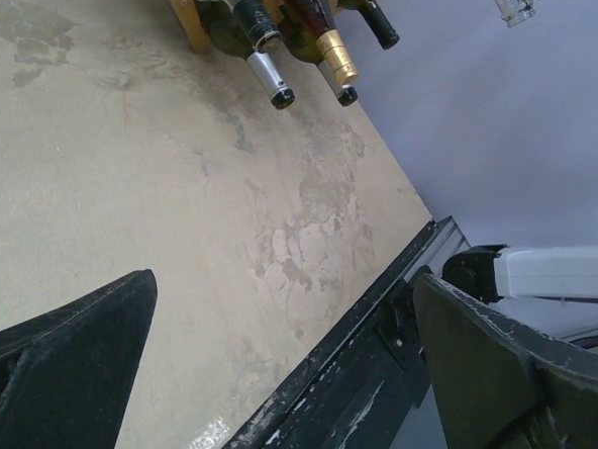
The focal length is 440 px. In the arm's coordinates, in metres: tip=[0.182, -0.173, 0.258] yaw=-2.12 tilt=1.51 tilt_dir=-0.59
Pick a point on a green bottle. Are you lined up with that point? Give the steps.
Green bottle: pixel (223, 29)
Going straight down, the gripper lands at: (60, 411)
Offset right in the image ≈ 0.021 m
Offset up in the image ≈ 0.399 m
Image right, in the arm's axes = (cos(yaw), sin(yaw)) = (cos(-2.12), sin(-2.12)) = (-0.522, -0.853)
Image up, in the arm's axes = (-sin(yaw), cos(yaw)) = (0.853, -0.522)
Move = offset right × image right + offset up × image up = 0.021 × (-0.522, -0.853) + 0.399 × (0.853, -0.522) = (0.329, -0.226) m
Target = tip + move = (0.182, -0.173) + (0.329, -0.226) = (0.511, -0.399) m
Distance to move = √(0.329² + (-0.226)²) = 0.399 m
Lined up (within 0.02 m)? 0.399 ≥ 0.02, so no
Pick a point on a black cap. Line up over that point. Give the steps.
Black cap: pixel (283, 99)
Going straight down, the gripper lands at: (60, 411)
Offset right in the image ≈ 0.109 m
Offset up in the image ≈ 0.340 m
Image right, in the arm's axes = (cos(yaw), sin(yaw)) = (cos(-2.12), sin(-2.12)) = (-0.522, -0.853)
Image up, in the arm's axes = (-sin(yaw), cos(yaw)) = (0.853, -0.522)
Move = offset right × image right + offset up × image up = 0.109 × (-0.522, -0.853) + 0.340 × (0.853, -0.522) = (0.233, -0.270) m
Target = tip + move = (0.182, -0.173) + (0.233, -0.270) = (0.415, -0.443) m
Distance to move = √(0.233² + (-0.270)²) = 0.357 m
Lined up before the move (within 0.02 m)? 0.357 ≥ 0.02, so no
